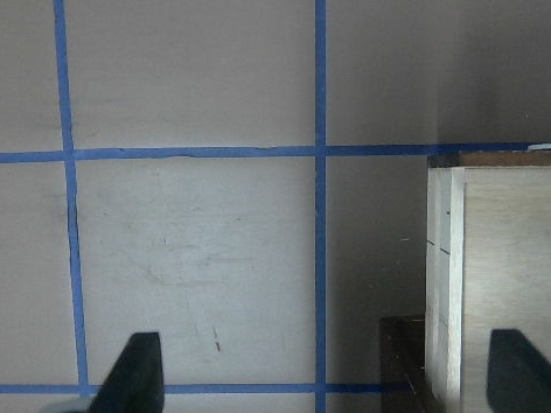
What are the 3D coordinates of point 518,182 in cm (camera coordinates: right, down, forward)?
(17.4, -1.7, 38.6)

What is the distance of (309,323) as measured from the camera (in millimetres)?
535

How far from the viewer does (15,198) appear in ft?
1.73

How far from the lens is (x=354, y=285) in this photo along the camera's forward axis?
528 millimetres

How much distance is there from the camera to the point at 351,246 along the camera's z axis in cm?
52.3

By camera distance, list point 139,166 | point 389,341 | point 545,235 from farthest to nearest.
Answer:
point 139,166, point 389,341, point 545,235

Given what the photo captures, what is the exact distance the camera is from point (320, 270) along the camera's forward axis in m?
0.53

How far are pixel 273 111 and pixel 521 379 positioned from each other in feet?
1.34

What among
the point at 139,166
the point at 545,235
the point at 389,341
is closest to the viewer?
the point at 545,235

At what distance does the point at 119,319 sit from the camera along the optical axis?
541 mm

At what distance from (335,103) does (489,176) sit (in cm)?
16.9

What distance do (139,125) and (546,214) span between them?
0.35m

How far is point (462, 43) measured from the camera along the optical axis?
0.49 meters

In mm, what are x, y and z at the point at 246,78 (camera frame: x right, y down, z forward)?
(-26, -118, 503)

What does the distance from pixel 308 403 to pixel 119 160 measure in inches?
11.90

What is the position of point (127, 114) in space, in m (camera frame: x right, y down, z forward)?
(-0.138, -0.086, 0.511)

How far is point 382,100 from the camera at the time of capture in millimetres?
502

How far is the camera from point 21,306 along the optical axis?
21.34 inches

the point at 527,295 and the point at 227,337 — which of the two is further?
the point at 227,337

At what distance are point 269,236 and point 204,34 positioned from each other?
19.6cm

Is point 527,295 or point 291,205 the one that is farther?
point 291,205

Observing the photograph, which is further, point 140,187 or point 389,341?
point 140,187

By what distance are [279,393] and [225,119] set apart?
0.905 feet
